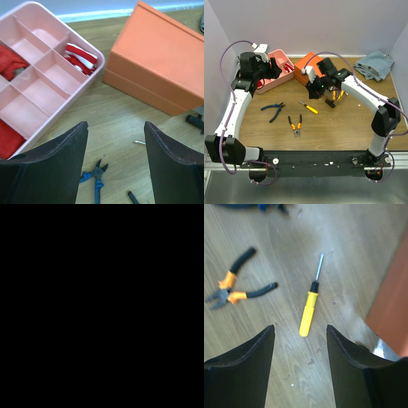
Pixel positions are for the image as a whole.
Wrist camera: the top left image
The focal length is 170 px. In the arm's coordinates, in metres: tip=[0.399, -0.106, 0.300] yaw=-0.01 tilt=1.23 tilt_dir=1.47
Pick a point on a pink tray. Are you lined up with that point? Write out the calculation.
Pink tray: at (40, 91)
Spot straight below the gripper: (91, 149)
Error right in the image ≈ -0.135 m
Error up in the image ≈ 0.137 m
Image right, in the arm's axes = (cos(yaw), sin(yaw)) = (cos(-0.01), sin(-0.01)) = (1.000, -0.010)
Image up, in the arm's axes = (-sin(yaw), cos(yaw)) = (0.010, 1.000)
Move = error right × image right + error up × image up = -0.135 × (1.000, -0.010) + 0.137 × (0.010, 1.000) = (-0.134, 0.138) m
Goal = tip + move = (0.399, -0.106) + (-0.134, 0.138) = (0.265, 0.032) m
Distance to move = √((-0.134)² + 0.138²) = 0.192 m
Lined up (within 0.02 m)? 0.192 ≥ 0.02, so no
